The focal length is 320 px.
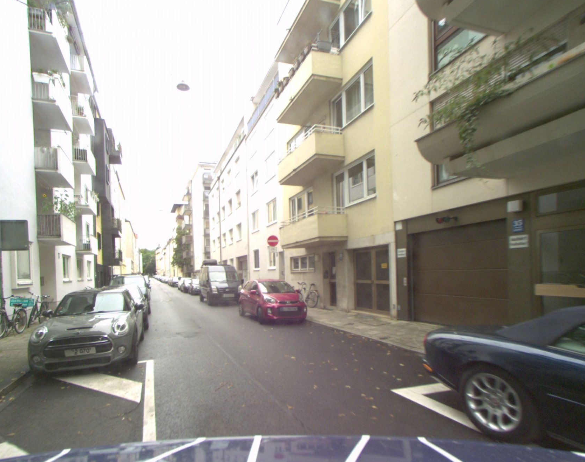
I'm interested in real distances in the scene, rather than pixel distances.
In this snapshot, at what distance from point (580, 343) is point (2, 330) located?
11215 millimetres

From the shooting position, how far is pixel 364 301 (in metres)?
11.3

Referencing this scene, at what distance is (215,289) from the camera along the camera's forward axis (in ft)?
55.6

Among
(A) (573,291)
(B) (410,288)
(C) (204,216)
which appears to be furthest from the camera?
(C) (204,216)

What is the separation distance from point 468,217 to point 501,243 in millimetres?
874

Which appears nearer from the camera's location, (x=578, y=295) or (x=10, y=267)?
(x=578, y=295)

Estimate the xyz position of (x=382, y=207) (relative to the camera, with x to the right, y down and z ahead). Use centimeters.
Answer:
(264, -65, 1020)

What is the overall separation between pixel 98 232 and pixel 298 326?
2263cm

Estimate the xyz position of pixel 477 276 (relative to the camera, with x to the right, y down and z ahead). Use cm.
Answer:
(409, 107, 756)

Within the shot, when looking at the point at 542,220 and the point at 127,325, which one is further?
the point at 542,220

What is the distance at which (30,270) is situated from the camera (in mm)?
10057

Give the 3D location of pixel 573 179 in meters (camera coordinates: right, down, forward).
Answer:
(4.52, -0.78, 5.92)

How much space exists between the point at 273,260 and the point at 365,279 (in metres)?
9.18

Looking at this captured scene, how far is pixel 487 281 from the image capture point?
288 inches

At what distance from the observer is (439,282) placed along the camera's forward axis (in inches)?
332

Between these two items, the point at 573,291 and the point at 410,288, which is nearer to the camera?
the point at 573,291

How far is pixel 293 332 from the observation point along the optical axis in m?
9.29

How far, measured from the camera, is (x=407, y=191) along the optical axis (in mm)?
9239

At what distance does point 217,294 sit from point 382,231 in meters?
10.1

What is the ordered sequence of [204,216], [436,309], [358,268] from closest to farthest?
1. [436,309]
2. [358,268]
3. [204,216]

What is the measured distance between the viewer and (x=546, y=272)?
6.48 metres

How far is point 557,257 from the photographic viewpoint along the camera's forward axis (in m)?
6.63

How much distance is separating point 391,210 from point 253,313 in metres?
5.56
